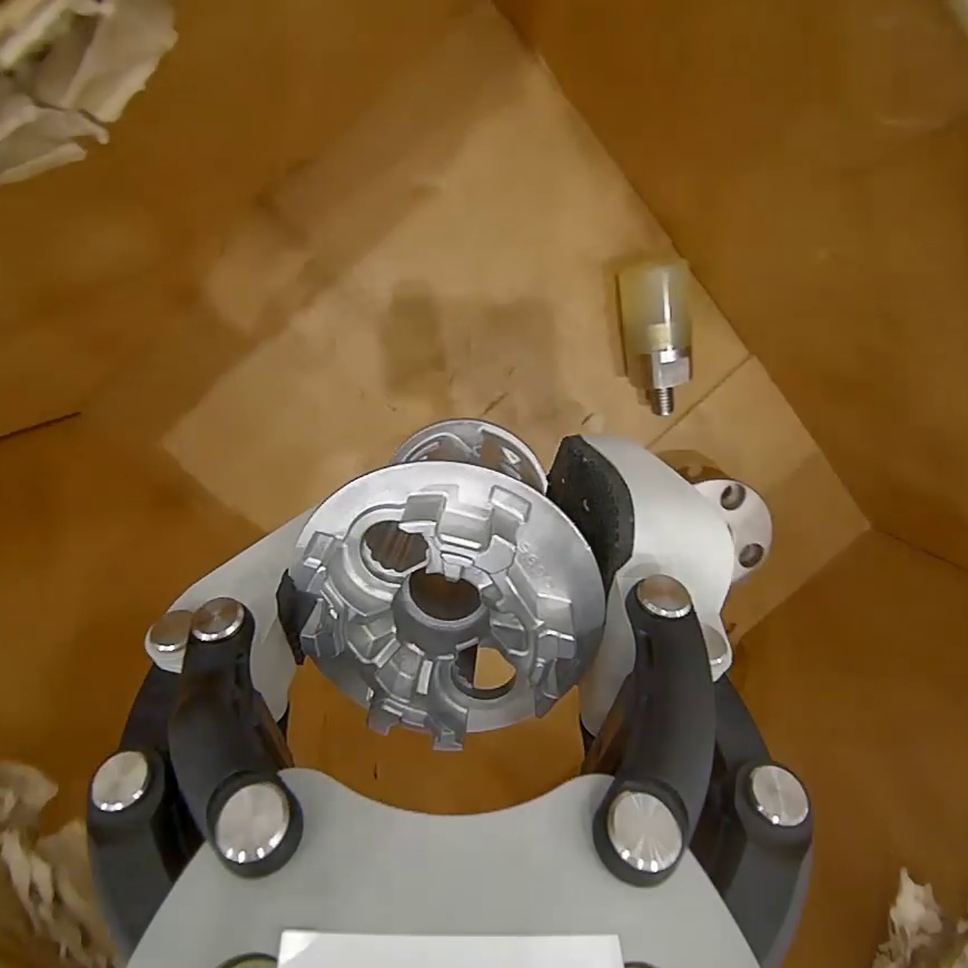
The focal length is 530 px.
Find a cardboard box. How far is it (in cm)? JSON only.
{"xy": [790, 169], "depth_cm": 13.3}
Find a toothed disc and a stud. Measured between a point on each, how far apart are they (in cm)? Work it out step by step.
Toothed disc: at (443, 604), depth ≈ 10.0 cm
Stud: at (655, 334), depth ≈ 20.3 cm
Difference in the image plane ≈ 10.8 cm
Depth difference = 20.3 - 10.0 = 10.3 cm
Straight-line distance = √(difference in the image plane² + depth difference²) = √(10.8² + 10.3²) = 14.9 cm
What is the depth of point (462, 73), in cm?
18.6
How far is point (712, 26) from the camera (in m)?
0.120
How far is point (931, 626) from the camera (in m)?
0.205
